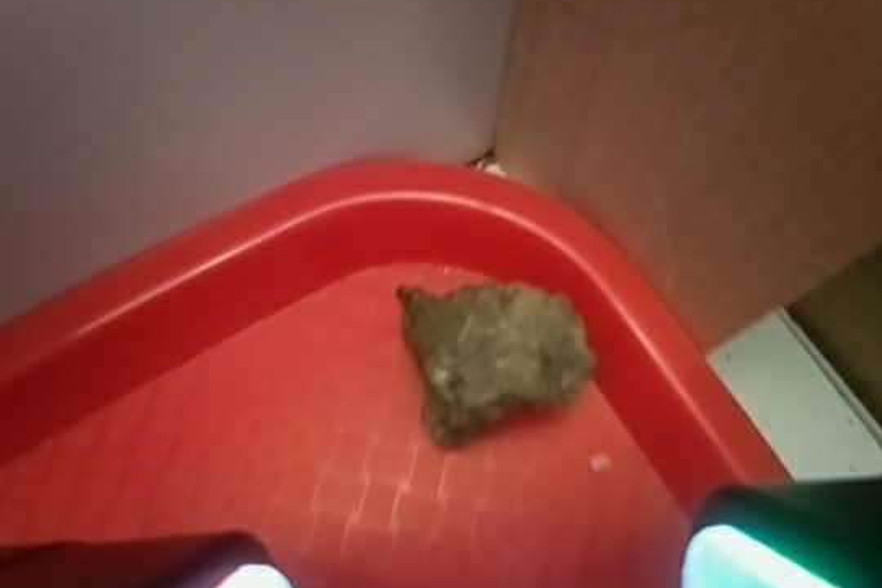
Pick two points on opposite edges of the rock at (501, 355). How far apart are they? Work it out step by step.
True span ≈ 2.5 cm
Opposite edges: (483, 284), (516, 412)
Apparent span = √((516 - 483)² + (412 - 284)²) = 132 px
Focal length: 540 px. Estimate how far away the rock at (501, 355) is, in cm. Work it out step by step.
Depth = focal length × true span / apparent span = 540 × 2.5 / 132 = 10.2 cm
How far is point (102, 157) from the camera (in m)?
0.087
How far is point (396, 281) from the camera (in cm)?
12.5
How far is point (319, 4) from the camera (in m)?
0.087
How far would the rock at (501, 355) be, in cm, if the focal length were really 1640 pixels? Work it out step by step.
Depth = focal length × true span / apparent span = 1640 × 2.5 / 132 = 31.1 cm
